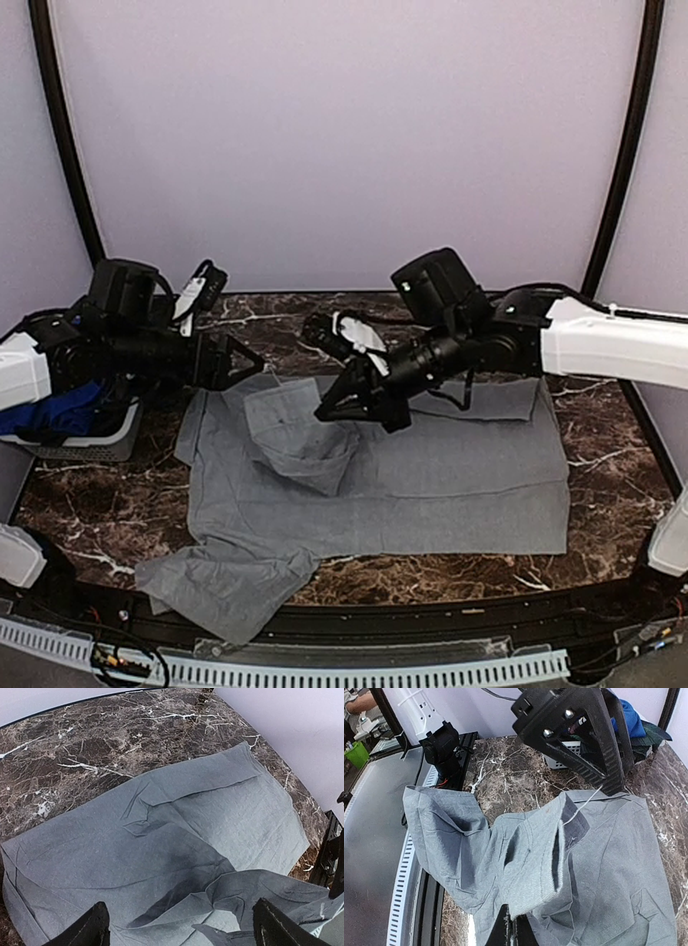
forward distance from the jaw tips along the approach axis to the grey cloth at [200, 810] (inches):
11.3
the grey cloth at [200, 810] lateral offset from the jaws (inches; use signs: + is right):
1.6
